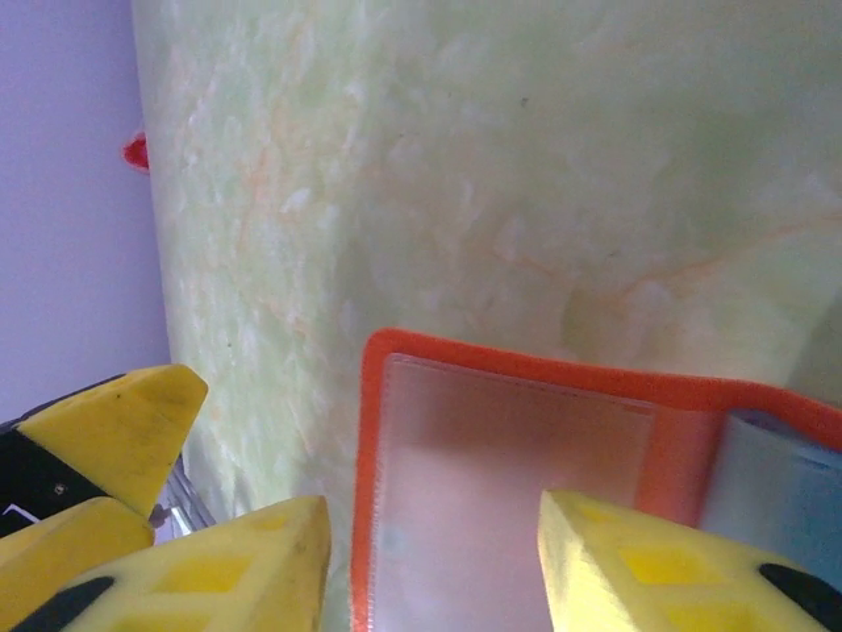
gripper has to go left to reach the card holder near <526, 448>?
no
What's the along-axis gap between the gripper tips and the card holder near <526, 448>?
~17 millimetres
